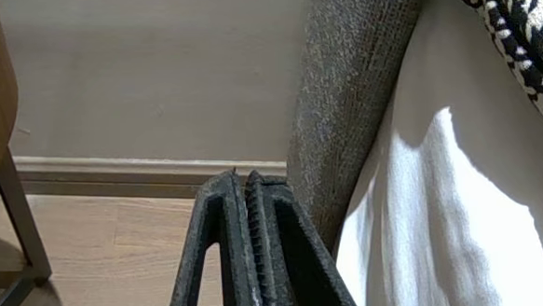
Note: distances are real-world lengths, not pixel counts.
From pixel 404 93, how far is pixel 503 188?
117mm

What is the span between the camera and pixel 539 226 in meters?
0.272

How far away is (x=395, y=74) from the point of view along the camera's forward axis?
0.406 m

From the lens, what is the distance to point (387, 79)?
407 millimetres

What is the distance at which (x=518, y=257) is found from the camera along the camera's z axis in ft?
0.908

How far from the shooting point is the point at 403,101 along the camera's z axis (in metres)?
0.393

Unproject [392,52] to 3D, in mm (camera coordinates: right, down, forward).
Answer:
(73, -61, 395)

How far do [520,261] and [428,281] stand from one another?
0.246ft

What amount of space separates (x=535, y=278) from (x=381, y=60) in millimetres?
177

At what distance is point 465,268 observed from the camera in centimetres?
30.3

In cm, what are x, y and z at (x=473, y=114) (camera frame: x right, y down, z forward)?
(9.9, -1.8, 32.1)

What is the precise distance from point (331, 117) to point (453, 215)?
160mm

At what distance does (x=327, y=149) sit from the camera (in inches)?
18.68

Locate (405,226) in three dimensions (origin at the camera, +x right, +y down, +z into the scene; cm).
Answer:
(8.0, 4.5, 37.7)

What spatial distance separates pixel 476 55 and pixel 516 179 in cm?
7.3

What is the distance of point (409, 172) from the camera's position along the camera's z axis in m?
0.380

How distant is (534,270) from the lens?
0.883 ft
